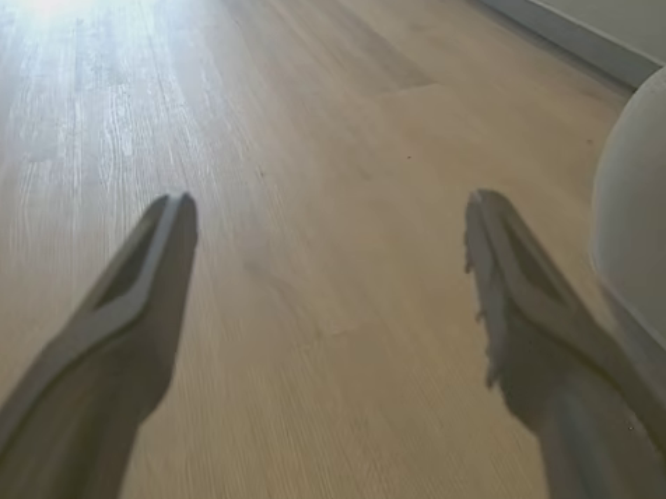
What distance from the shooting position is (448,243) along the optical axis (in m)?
0.958

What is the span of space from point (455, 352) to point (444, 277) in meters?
0.129

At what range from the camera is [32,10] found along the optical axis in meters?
1.957

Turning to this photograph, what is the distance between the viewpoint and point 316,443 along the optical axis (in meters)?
0.721

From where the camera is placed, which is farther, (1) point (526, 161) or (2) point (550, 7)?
(2) point (550, 7)

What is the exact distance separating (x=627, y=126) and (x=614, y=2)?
0.689 m

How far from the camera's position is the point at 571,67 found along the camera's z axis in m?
1.382

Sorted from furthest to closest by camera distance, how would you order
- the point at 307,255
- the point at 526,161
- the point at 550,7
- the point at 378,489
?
the point at 550,7
the point at 526,161
the point at 307,255
the point at 378,489

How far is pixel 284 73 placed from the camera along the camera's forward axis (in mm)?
1453

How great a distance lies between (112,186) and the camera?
3.712ft

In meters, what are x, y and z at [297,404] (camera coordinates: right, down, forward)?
(-0.038, 0.160, 0.761)

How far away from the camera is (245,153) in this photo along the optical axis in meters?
1.191

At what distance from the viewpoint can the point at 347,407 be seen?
2.471 feet

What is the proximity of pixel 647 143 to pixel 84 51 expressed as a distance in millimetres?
1442

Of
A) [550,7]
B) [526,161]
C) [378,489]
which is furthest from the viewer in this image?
[550,7]

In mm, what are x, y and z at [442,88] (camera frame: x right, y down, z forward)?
(218, -319, 1344)

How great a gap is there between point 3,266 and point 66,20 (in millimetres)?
1115

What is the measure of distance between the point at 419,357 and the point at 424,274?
14.0 cm

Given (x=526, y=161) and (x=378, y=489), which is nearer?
(x=378, y=489)

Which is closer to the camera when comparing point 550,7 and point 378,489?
point 378,489

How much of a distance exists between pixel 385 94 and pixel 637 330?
782mm

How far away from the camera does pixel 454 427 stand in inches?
28.57

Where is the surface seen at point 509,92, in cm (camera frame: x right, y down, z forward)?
(34.3, -30.2, 130.4)
